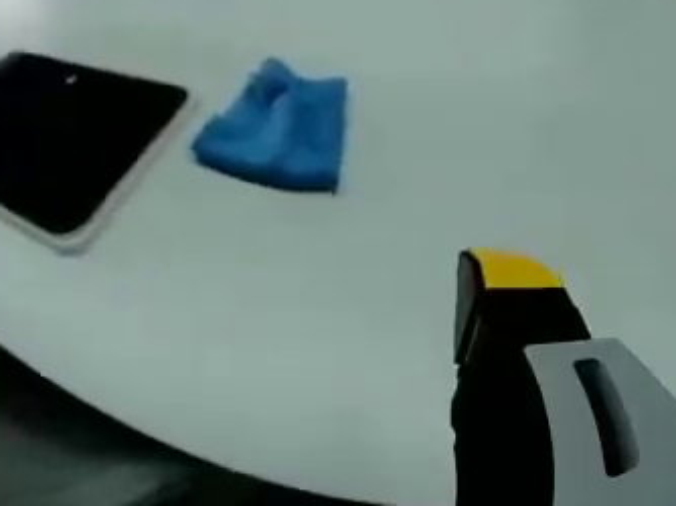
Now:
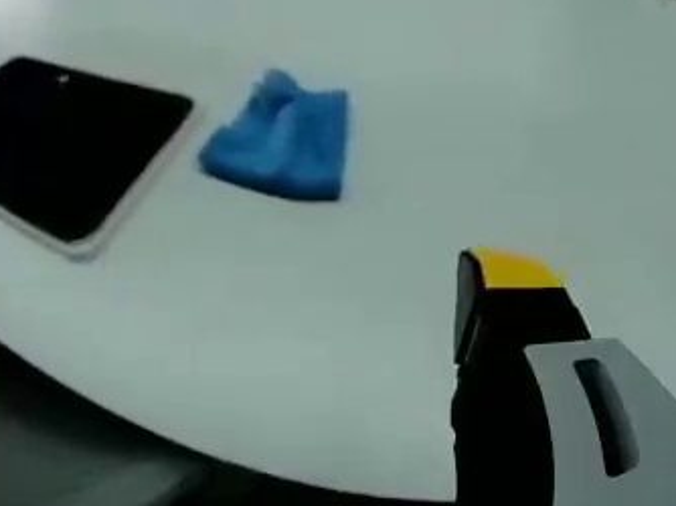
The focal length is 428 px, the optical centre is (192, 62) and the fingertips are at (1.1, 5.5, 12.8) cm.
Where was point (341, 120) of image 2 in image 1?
[338, 109]
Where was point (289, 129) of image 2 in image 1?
[285, 118]
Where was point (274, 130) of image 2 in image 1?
[269, 119]
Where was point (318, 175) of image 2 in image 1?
[313, 164]
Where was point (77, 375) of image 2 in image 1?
[77, 378]
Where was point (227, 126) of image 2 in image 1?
[221, 115]
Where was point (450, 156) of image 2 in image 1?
[451, 147]
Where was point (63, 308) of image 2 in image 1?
[53, 303]
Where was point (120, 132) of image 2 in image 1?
[113, 124]
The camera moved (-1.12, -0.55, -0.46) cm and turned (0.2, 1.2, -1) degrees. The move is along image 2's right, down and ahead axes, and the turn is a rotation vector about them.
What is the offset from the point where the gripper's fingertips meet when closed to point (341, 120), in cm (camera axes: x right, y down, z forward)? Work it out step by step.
Same point in image 1: (338, 109)
Lens distortion: small
Corrected for the turn = (338, 109) rotated by (-0.2, -1.2, 1) degrees = (327, 113)
Parallax in x = 327 - 341 = -14 px
Pixels from centre = 327 - 192 = 135 px
Depth = (focal length · move right - pixels from centre · move ahead) / parallax = (428 · (-1.12) - 135 · (-0.46)) / (-14) = (-479.36 - (-62.1)) / (-14) = -417.26 / (-14) = 29.8 cm
Right of the camera ≈ 10.9 cm
Down from the camera ≈ 4.2 cm
Offset = (right, down, depth) - fingertips = (10.9, 4.2, 29.8) - (1.1, 5.5, 12.8) = (9.8, -1.3, 17.0) cm
If I closed now, would that point be between the fingertips? no
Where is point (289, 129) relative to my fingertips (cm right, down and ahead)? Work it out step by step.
Same point in image 1: (285, 118)
Lens distortion: too large to triangulate
Depth ≈ 28.9 cm
Right of the camera ≈ 6.8 cm
Down from the camera ≈ 4.6 cm
Offset = (right, down, depth) - fingertips = (6.8, 4.6, 28.9) - (1.1, 5.5, 12.8) = (5.7, -0.9, 16.1) cm
If I closed now, would that point be between the fingertips? no
